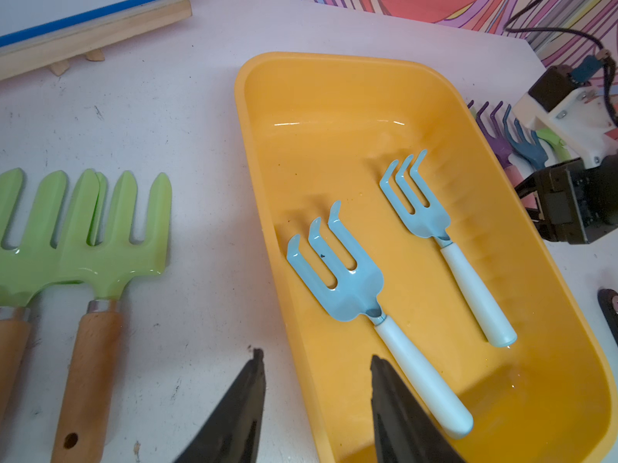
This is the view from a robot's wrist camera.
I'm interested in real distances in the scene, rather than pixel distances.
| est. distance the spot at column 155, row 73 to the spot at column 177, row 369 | 0.269 metres |
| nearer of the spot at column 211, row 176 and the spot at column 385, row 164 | The spot at column 211, row 176 |
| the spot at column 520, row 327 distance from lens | 0.255 metres |
